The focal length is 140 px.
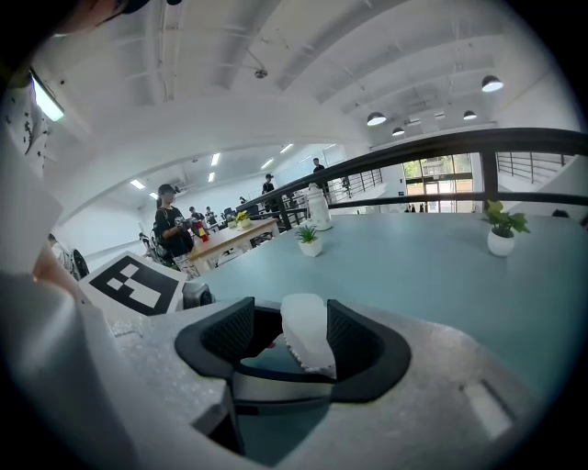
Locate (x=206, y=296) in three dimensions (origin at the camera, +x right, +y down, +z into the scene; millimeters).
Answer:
(-75, 55, 105)

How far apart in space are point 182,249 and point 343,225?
166.5 cm

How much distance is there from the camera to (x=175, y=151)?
182.1 cm

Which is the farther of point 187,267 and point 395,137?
point 395,137

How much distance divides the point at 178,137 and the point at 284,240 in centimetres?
295.4

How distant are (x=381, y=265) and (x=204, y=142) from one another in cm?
312.5

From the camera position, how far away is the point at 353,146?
453.9cm

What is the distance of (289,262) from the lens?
15.86 inches

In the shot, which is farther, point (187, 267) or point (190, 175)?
point (190, 175)

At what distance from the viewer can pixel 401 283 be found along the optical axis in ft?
0.635

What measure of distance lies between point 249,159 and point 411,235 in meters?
6.413

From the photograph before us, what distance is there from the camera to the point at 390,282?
0.678 feet

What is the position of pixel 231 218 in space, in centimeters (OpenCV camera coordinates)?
(-86.0, -21.5, 187.2)

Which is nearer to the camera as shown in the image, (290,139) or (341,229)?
(341,229)

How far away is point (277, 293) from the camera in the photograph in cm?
28.5

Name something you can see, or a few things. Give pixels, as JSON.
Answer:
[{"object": "translucent white lid", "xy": [306, 330]}]

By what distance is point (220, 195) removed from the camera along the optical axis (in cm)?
599.5

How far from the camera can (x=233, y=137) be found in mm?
2356
